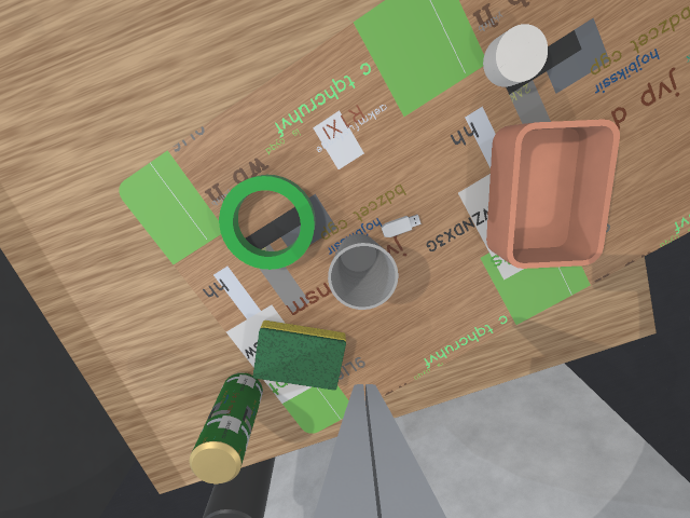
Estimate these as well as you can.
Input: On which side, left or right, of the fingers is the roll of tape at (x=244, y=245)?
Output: Left.
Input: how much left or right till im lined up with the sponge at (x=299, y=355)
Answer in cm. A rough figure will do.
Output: 6 cm left.
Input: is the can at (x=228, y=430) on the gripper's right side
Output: No.
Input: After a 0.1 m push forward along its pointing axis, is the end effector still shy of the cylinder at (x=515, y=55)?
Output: Yes.
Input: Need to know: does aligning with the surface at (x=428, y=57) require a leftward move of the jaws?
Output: No.
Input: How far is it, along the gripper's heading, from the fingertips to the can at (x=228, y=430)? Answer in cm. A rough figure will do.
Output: 21 cm.
